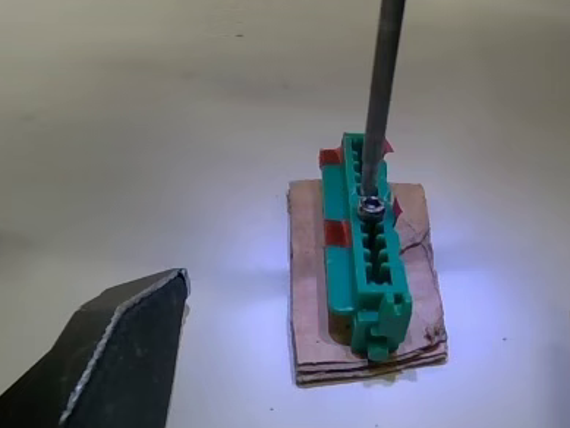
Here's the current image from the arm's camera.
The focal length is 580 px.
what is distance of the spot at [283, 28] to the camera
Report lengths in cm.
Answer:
19.2 centimeters from the camera.
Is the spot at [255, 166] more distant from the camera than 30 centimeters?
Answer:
No.
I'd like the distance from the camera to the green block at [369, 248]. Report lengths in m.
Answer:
Approximately 0.102 meters.
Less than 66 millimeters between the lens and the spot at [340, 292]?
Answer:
No.
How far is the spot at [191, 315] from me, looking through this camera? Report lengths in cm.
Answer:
11.0 centimeters from the camera.
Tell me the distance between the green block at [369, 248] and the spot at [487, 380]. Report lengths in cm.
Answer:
3.1 centimeters
